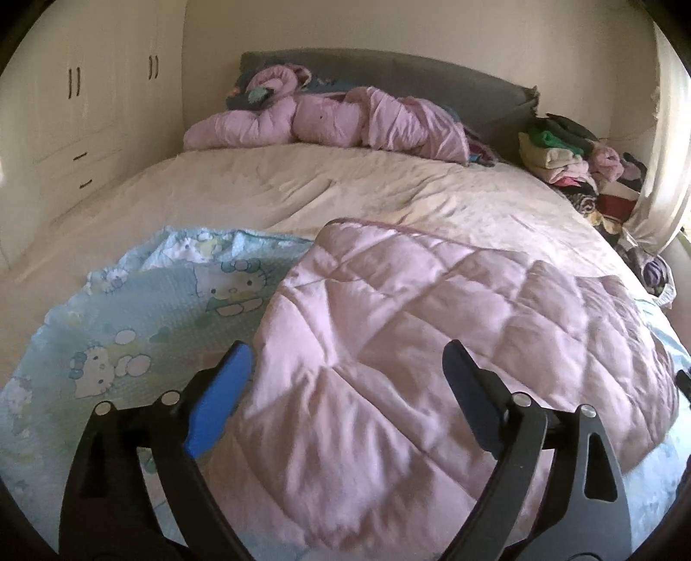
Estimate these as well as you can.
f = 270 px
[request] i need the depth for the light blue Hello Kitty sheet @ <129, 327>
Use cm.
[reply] 24.6 cm
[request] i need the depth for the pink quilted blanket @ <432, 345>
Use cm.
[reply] 15.8 cm
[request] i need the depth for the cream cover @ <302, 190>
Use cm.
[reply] 62.4 cm
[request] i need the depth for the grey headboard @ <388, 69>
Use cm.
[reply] 133.6 cm
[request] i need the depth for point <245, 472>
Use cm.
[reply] 10.2 cm
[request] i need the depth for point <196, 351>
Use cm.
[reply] 24.0 cm
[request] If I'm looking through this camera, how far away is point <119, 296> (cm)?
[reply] 27.9 cm
